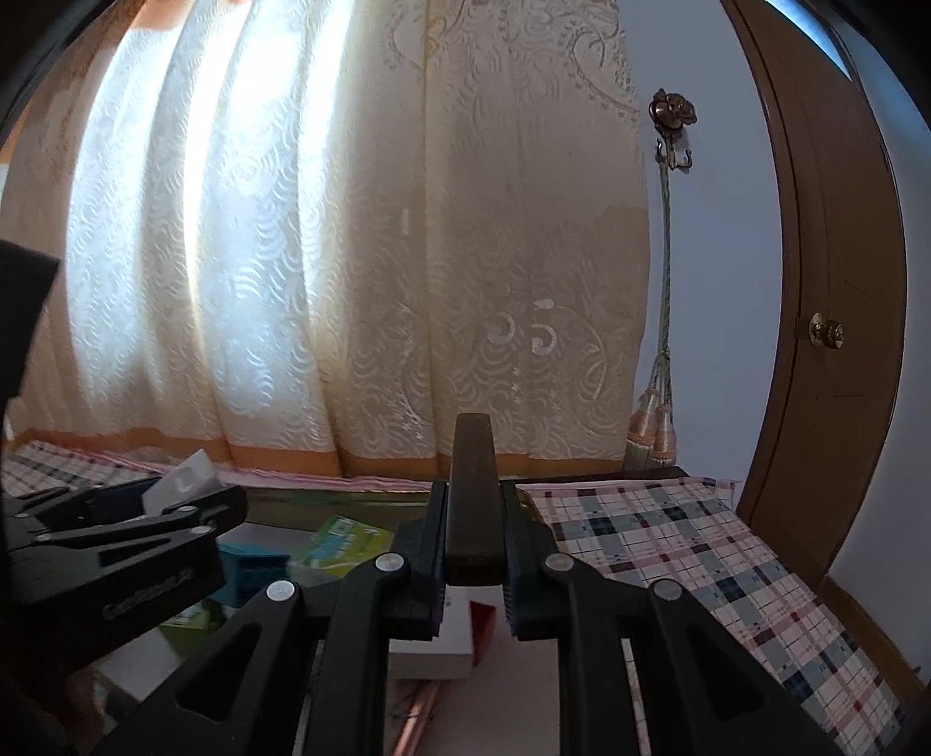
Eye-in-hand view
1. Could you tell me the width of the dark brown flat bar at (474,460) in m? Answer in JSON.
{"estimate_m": 0.016}
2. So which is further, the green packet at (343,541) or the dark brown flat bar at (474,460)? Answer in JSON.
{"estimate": "green packet"}
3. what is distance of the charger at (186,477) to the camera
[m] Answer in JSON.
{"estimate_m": 0.132}
